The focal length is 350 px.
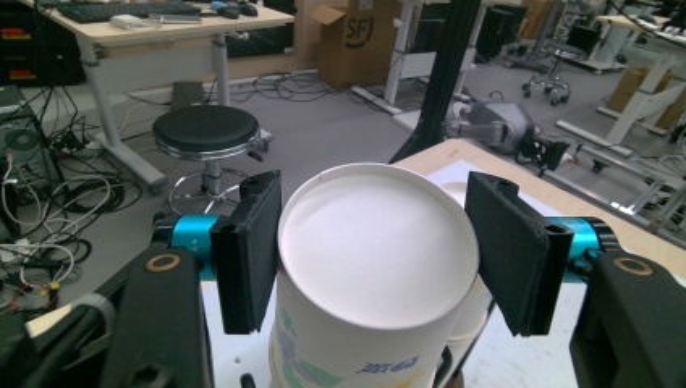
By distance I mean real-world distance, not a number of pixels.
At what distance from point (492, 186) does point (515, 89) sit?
11.459 feet

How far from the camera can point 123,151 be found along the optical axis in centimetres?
153.7

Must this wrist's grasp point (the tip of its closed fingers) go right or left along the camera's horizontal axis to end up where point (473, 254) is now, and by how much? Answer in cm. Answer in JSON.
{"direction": "right", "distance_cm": 2.1}

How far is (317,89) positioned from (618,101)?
236.4cm

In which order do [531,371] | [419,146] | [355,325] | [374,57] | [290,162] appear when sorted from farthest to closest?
[374,57]
[290,162]
[419,146]
[531,371]
[355,325]

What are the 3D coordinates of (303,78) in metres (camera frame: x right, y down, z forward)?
(-0.314, -0.907, 2.751)

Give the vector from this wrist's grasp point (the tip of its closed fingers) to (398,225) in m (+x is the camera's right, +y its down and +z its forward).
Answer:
(0.004, 0.000, -0.028)

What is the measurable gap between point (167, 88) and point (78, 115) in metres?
0.566

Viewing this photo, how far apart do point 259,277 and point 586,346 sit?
6.9 cm

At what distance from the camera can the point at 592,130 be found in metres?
2.554

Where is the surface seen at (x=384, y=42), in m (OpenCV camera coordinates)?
(0.299, -1.107, 2.563)

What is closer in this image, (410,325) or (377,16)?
(410,325)

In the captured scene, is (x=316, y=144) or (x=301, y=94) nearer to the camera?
(x=316, y=144)

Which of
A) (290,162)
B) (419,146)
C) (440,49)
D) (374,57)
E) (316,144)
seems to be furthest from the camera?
(374,57)

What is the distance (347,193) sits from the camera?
9.1 cm

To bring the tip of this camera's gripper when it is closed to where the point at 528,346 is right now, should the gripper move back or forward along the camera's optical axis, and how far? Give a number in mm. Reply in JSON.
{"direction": "forward", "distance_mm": 248}

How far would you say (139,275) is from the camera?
2.56 inches

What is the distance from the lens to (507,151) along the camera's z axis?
6.348 feet

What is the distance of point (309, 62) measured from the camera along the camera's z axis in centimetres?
284.3

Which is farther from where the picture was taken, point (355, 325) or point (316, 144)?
point (316, 144)

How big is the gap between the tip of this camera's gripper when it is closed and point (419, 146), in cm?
151.7

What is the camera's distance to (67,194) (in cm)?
134.1

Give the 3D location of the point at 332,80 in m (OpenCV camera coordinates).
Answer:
(-0.082, -0.853, 2.627)

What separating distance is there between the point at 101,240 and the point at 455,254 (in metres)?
1.434

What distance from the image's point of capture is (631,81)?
8.684 feet

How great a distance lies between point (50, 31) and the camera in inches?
76.06

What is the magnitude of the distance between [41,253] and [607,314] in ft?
4.841
